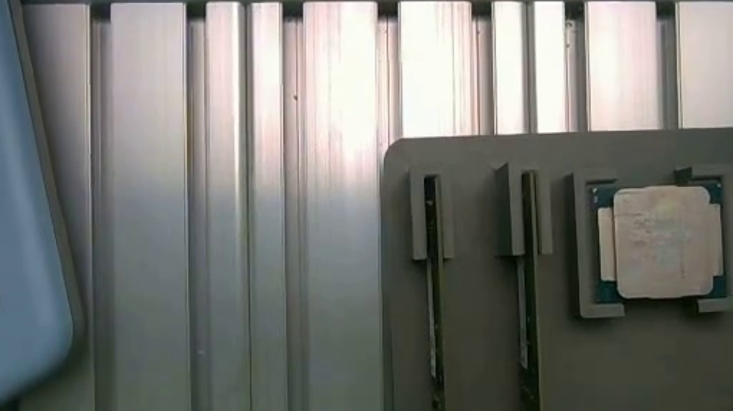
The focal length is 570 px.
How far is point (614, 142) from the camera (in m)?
0.233
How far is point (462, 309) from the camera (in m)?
0.229
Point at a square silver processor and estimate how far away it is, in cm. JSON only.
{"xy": [661, 252], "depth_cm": 21.8}
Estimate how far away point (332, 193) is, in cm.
23.7
